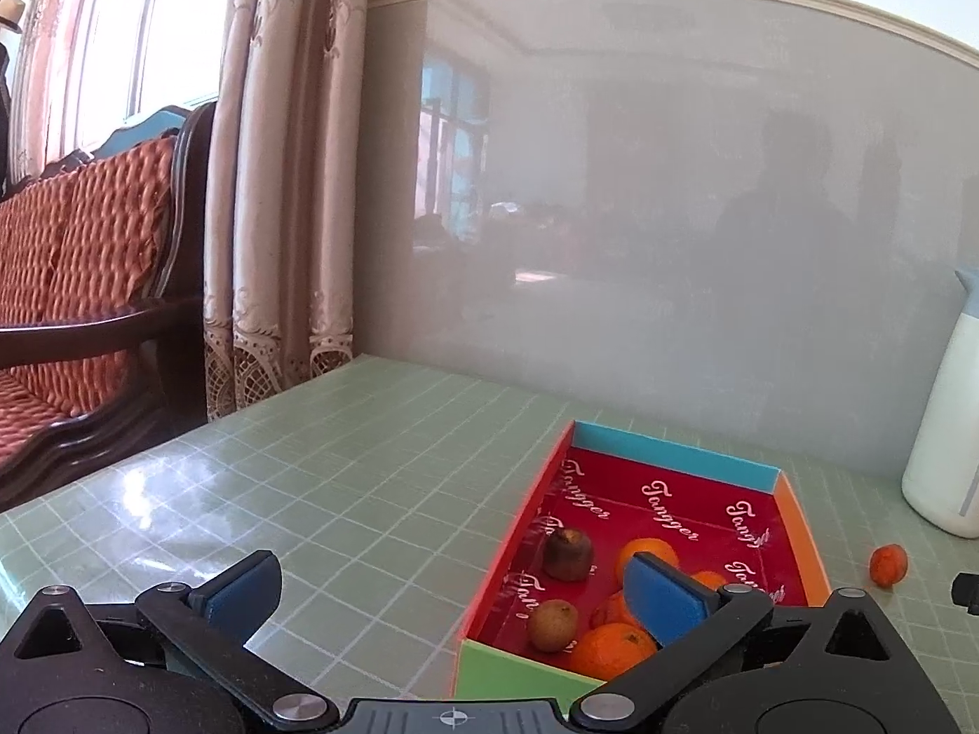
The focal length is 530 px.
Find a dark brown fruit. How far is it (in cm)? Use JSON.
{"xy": [569, 554], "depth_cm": 28.9}
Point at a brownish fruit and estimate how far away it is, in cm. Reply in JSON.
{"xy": [553, 624], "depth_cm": 23.4}
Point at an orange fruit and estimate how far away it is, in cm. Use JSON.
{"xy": [608, 649], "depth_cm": 20.0}
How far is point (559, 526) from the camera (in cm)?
35.1
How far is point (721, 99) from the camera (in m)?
0.439
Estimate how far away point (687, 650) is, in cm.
7.2
